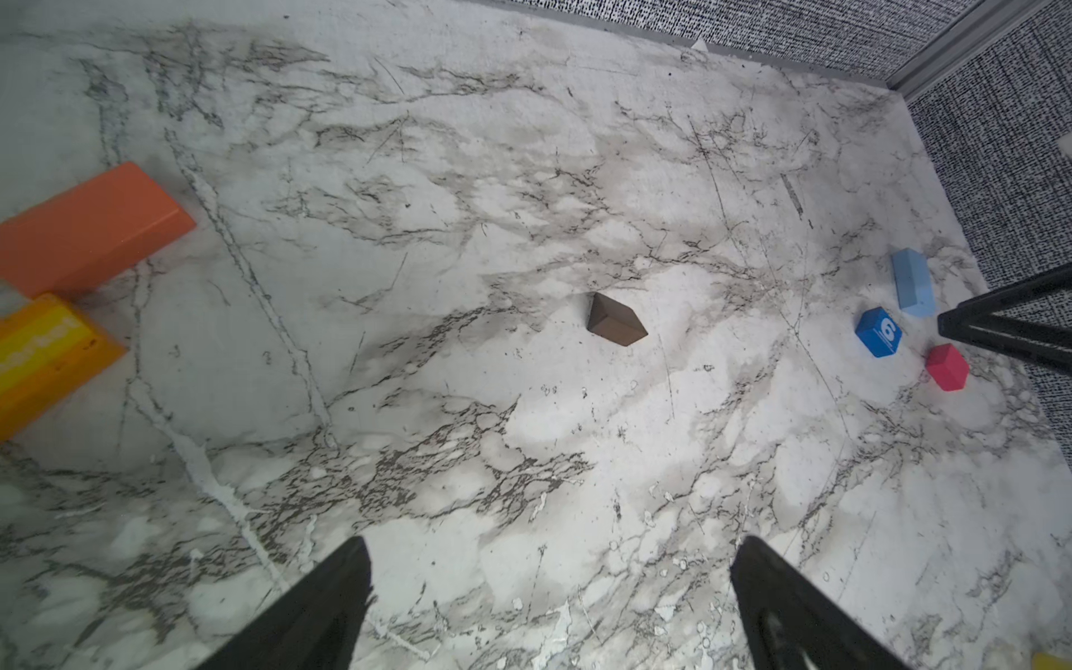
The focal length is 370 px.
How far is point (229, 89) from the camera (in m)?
0.203
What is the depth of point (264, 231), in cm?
19.1
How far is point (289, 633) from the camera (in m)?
0.066
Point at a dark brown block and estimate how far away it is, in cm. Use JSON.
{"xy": [616, 328], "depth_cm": 22.8}
